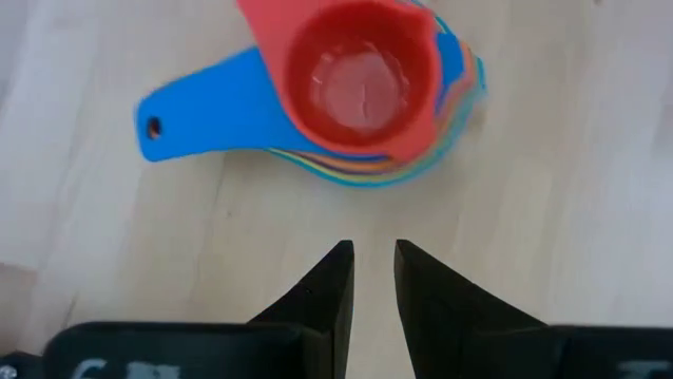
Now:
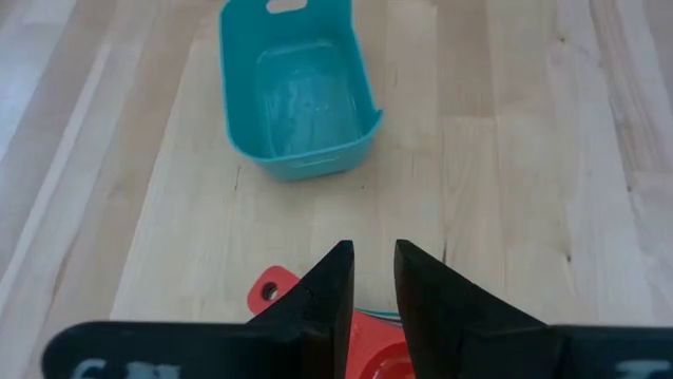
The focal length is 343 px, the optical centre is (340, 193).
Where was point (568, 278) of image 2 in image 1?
[585, 16]
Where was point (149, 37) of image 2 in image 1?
out of view
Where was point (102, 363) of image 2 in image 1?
on the gripper
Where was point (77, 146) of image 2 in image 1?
out of view
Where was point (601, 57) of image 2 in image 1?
out of view
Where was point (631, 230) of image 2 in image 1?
out of view
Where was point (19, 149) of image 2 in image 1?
out of view
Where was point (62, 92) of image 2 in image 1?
out of view
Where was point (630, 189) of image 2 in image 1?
out of view
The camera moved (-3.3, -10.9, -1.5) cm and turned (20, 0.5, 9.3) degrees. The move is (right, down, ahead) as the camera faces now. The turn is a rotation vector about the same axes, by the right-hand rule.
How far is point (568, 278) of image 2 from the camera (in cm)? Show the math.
Same point in image 1: (585, 16)
Lens distortion: small
Corrected for the turn = (585, 16) rotated by (-20, -0.5, -9.3) degrees = (533, 118)
Parallax in y = 118 - 278 = -160 px
Pixels from centre = 118 - 193 = -75 px
Depth = (focal length * move down - pixels from centre * move ahead) / parallax = (343 * (-10.9) - (-75) * (-1.5)) / (-160) = (-3738.7 - 112.5) / (-160) = -3851.2 / (-160) = 24.1 cm
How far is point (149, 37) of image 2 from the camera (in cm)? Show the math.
Same point in image 1: out of view, so can't triangulate
Estimated depth ≈ 33.9 cm
